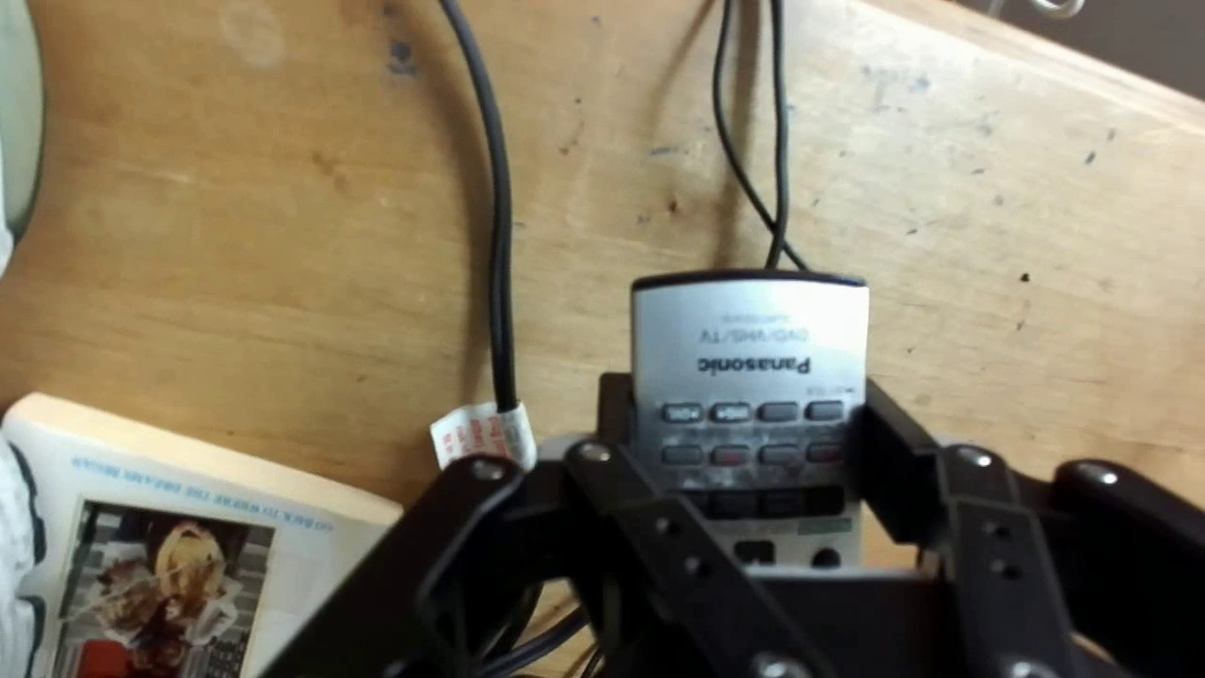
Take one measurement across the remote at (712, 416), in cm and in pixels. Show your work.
Real size ~ 4.8 cm
Endpoints: (622, 413), (847, 421)
Size in pixels = sqrt((847 - 622)**2 + (421 - 413)**2) = 225 px
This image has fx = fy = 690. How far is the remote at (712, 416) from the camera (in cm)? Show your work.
Distance from the camera = focal length * real size / size in pixels = 690 * 4.8 / 225 = 14.7 cm
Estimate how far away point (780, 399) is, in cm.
14.6
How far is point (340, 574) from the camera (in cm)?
20.8
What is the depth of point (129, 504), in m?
0.186
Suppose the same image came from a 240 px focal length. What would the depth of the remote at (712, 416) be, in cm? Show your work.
Distance from the camera = focal length * real size / size in pixels = 240 * 4.8 / 225 = 5.1 cm
